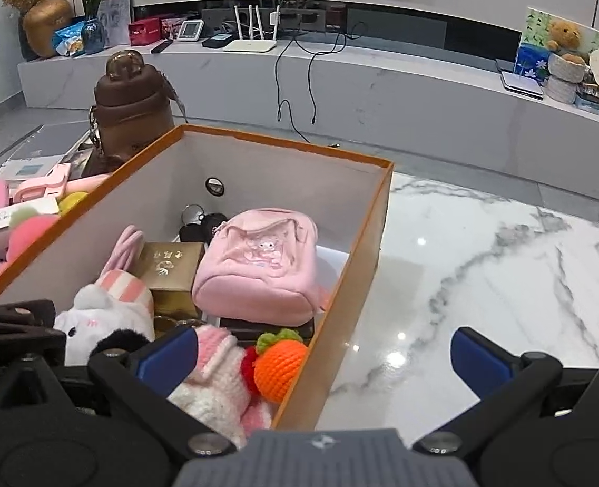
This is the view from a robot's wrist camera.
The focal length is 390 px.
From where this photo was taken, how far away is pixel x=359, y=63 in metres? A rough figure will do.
1.2 m
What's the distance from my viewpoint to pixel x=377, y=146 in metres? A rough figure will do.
1.4 m
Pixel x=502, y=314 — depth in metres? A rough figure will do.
0.3 m
